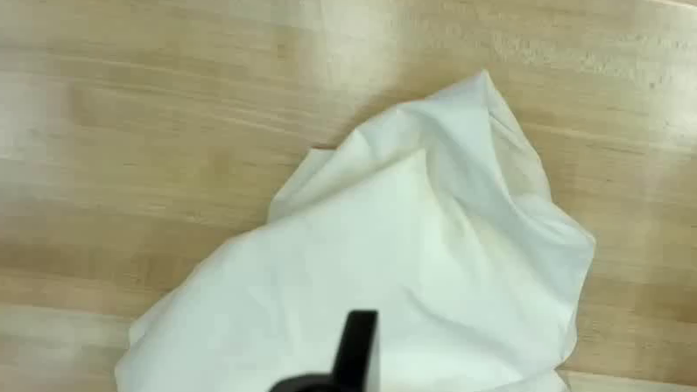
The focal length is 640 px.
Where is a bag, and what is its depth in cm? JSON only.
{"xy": [417, 231], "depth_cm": 34.5}
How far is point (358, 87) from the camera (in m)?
0.387
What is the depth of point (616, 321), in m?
0.457
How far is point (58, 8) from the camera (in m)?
0.365
